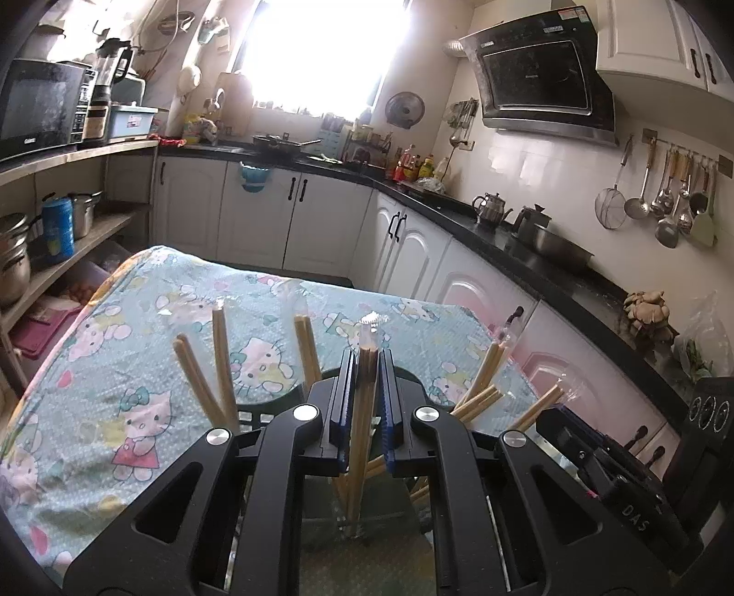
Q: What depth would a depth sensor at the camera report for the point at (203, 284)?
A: approximately 447 mm
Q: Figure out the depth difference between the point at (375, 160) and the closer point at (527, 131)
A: approximately 731 mm
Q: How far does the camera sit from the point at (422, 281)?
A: approximately 1002 mm
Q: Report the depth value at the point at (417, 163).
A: approximately 1805 mm
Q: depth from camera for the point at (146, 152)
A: approximately 1022 mm
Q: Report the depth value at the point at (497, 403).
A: approximately 394 mm
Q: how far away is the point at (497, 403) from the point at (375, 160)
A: approximately 1854 mm
